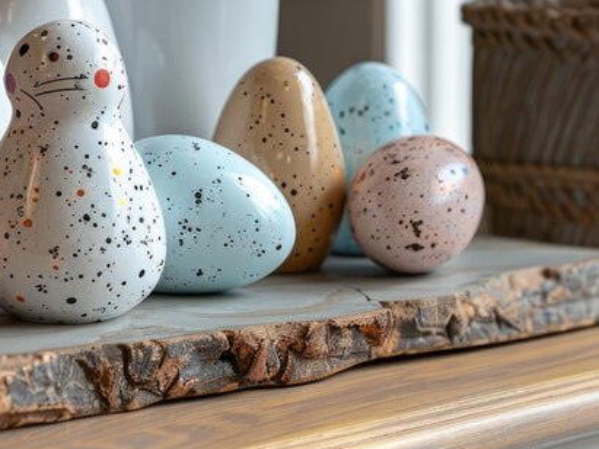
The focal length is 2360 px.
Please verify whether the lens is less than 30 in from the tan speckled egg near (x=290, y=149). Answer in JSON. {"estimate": false}
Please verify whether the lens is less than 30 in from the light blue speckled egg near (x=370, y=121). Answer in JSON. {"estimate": false}
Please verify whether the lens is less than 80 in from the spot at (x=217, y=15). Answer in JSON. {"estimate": true}
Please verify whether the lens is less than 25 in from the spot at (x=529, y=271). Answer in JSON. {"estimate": false}
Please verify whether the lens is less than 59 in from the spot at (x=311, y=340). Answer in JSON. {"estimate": true}
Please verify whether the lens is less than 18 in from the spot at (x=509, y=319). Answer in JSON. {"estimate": false}
